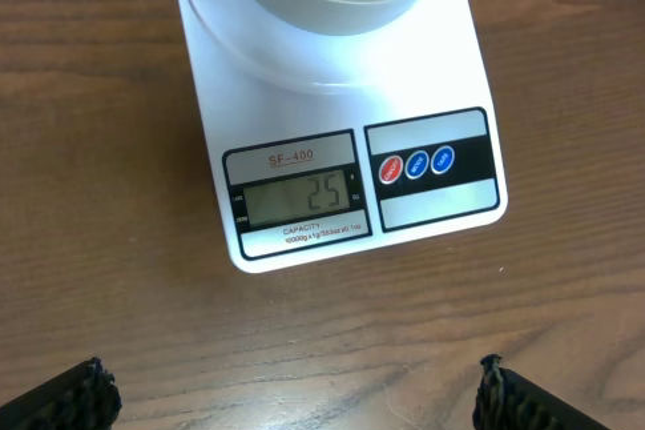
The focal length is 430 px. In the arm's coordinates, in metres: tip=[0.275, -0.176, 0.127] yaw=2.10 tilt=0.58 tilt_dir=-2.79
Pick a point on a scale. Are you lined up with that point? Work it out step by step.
Scale: at (347, 117)
Going straight down, the gripper lands at: (267, 332)
Error right in the picture ≈ 0.037 m
Error up in the picture ≈ 0.109 m
Picture right, in the arm's axes = (cos(yaw), sin(yaw)) = (cos(2.10), sin(2.10)) = (-0.505, 0.863)
Picture up, in the arm's axes = (-sin(yaw), cos(yaw)) = (-0.863, -0.505)
Move = error right * picture right + error up * picture up = 0.037 * (-0.505, 0.863) + 0.109 * (-0.863, -0.505) = (-0.113, -0.023) m
Target = tip + move = (0.275, -0.176) + (-0.113, -0.023) = (0.162, -0.199) m
Length of the move = sqrt((-0.113)^2 + (-0.023)^2) = 0.115 m
Lined up (within 0.02 m)? 0.115 >= 0.02, so no
